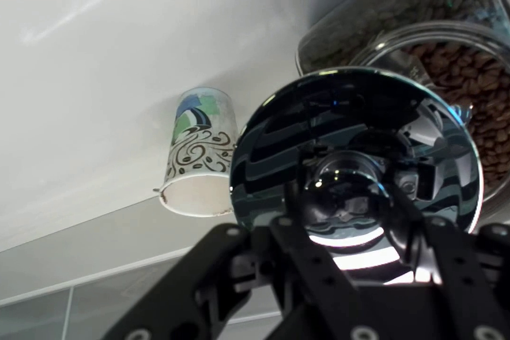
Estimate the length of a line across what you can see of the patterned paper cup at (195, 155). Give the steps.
Physical span ≈ 13.3 cm
Edges: (192, 216), (199, 87)
Span in the image = √((199 - 192)² + (216 - 87)²) = 129 px
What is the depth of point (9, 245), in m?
0.662
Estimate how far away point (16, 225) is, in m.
0.593
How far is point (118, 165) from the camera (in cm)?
46.8
